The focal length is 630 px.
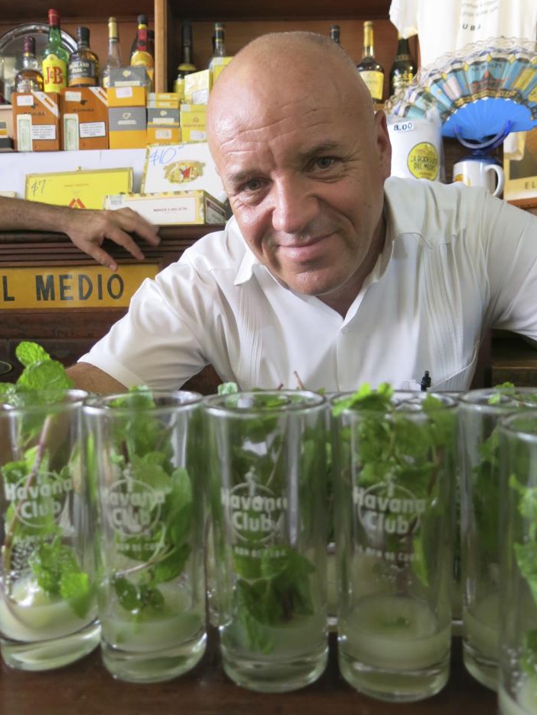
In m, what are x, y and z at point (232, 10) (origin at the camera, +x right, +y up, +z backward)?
(-0.13, 1.30, -2.35)

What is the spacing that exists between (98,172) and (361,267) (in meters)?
1.20

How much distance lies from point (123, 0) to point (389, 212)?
5.45 feet

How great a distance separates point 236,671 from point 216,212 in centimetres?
158

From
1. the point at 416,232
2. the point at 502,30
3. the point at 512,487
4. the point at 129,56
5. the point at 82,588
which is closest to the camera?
the point at 512,487

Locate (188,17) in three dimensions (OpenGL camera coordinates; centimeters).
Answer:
(-30, 128, -237)

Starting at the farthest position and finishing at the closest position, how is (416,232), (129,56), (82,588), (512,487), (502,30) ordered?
(129,56), (502,30), (416,232), (82,588), (512,487)

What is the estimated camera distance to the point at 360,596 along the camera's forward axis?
1.35ft

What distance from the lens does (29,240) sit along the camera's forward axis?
1.80 meters

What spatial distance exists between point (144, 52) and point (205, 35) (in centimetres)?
31

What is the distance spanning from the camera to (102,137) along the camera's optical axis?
220 cm

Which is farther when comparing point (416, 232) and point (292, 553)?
point (416, 232)

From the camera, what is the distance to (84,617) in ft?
1.53

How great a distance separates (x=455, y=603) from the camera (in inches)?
17.9

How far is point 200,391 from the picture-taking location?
1.77 m

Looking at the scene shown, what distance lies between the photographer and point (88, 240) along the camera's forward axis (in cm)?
172

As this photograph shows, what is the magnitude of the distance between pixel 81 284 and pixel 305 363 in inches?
33.4

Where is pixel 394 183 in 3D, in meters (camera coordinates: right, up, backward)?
(0.29, 0.39, -1.41)

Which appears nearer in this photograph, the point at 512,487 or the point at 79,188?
the point at 512,487

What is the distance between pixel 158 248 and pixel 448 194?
80 centimetres

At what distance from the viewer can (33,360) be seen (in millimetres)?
548

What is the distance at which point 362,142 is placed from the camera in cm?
112

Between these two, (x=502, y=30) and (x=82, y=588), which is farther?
(x=502, y=30)
